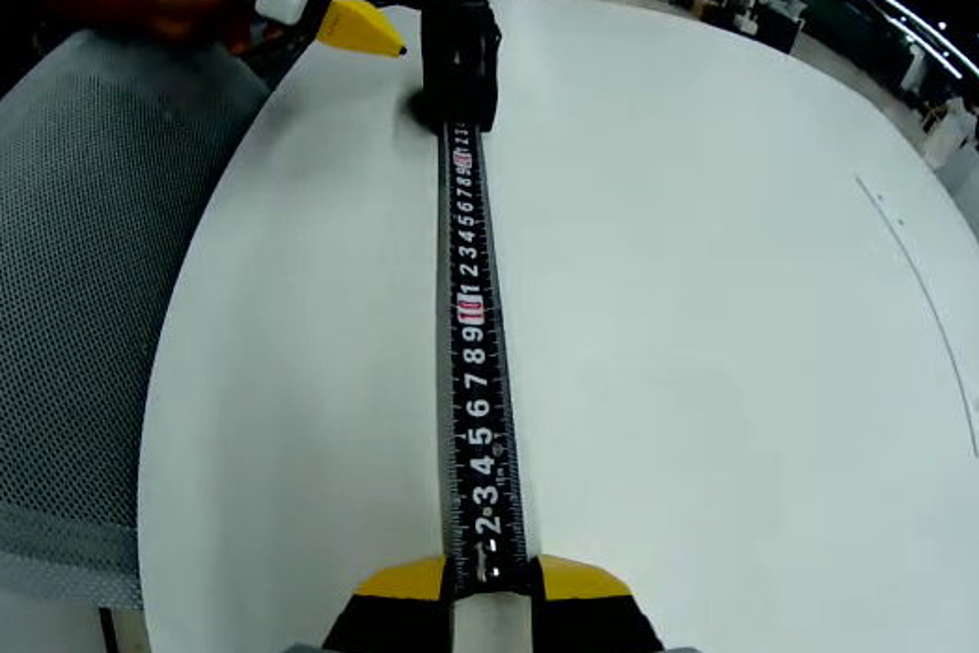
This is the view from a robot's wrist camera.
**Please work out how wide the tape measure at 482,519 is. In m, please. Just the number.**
0.023

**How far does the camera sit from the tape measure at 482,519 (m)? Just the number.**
0.116

